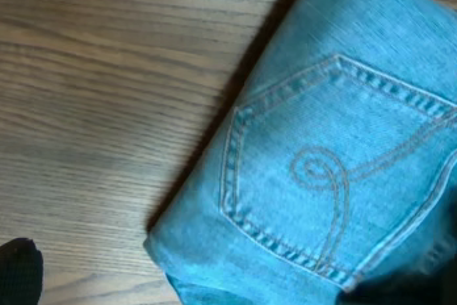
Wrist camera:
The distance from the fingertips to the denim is 15.7 cm.
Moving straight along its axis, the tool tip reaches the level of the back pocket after 12.8 cm.
